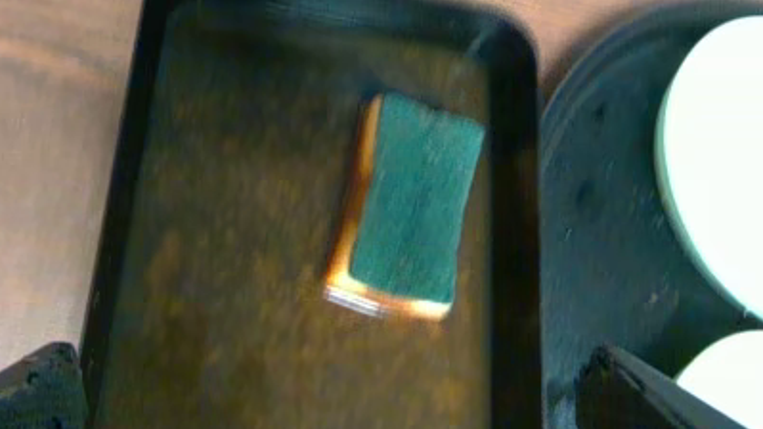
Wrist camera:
[request] Suppose the image is mirrored so that its top and bottom trade places. Is the round tray at <626, 293> then on the left or right side?
[reply] right
[request] Does a leftward nudge carry the round tray at <626, 293> toward the centre or away from the centre of the image?
[reply] toward the centre
